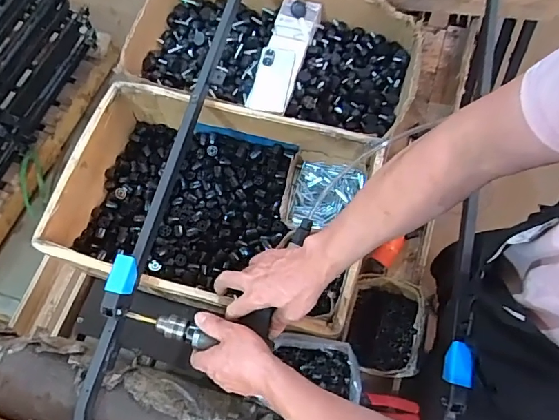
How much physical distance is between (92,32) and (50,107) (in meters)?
0.338

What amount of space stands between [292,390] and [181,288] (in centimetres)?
25.0

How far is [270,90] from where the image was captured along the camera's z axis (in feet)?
3.083

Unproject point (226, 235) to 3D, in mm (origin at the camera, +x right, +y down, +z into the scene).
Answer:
(-99, 49, 851)

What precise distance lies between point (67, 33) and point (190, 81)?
39.84 inches

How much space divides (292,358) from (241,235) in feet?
0.834

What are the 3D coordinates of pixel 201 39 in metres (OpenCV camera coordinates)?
(-0.174, -0.379, 1.006)

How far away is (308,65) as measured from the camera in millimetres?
963

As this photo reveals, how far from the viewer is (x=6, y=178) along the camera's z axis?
1.653m

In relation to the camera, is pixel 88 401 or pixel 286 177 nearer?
pixel 88 401

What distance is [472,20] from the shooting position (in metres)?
1.069

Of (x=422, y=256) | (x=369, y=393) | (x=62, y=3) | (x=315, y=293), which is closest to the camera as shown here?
(x=315, y=293)

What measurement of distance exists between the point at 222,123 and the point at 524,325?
25.43 inches

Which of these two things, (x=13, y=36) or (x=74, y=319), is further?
(x=13, y=36)

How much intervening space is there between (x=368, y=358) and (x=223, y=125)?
1.675 ft

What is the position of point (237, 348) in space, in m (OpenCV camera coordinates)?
(-0.053, 0.175, 0.574)

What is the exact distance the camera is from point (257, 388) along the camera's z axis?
559 mm

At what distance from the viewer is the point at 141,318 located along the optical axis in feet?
2.181

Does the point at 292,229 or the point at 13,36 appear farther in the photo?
the point at 13,36

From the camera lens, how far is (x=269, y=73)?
3.132 feet

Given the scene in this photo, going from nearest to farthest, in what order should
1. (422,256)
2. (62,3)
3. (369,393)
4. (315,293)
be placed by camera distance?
(315,293), (369,393), (422,256), (62,3)

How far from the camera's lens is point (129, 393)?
2.054 feet

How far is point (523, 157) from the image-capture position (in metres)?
0.433
